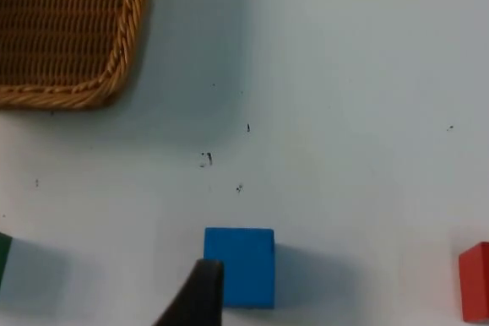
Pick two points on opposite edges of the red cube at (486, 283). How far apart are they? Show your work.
Actual size: about 5.1 cm
Edge pixels: (486, 241), (486, 322)
Size in the image = 322 - 241 = 81 px
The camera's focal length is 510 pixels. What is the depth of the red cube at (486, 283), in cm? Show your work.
Depth = focal length * actual size / size in the image = 510 * 5.1 / 81 = 32.1 cm
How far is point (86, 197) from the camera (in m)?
0.434
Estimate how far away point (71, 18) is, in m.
0.491
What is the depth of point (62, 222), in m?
0.428
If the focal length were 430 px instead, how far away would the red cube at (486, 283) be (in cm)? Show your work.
Depth = focal length * actual size / size in the image = 430 * 5.1 / 81 = 27.1 cm
